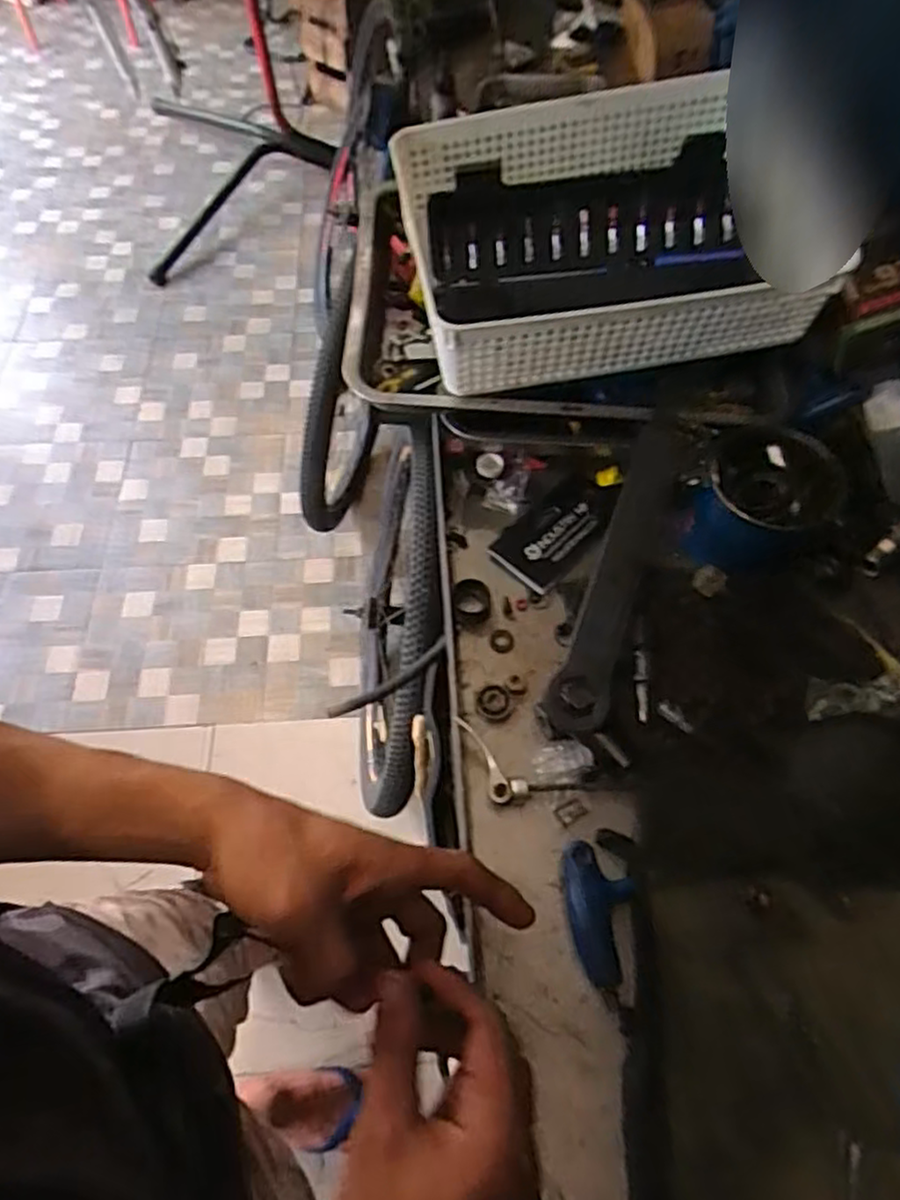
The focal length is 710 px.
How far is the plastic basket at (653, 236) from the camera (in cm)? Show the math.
Edge pixels: (435, 357), (843, 283)
True size ≈ 35.1 cm
Size in pixels = √((843 - 435)² + (357 - 283)²) = 415 px
Depth = focal length · true size / size in pixels = 710 · 35.1 / 415 = 60.1 cm
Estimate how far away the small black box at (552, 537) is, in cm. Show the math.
Edge pixels: (615, 489), (525, 588)
True size ≈ 11.9 cm
Size in pixels = √((615 - 525)² + (588 - 489)²) = 134 px
Depth = focal length · true size / size in pixels = 710 · 11.9 / 134 = 63.1 cm
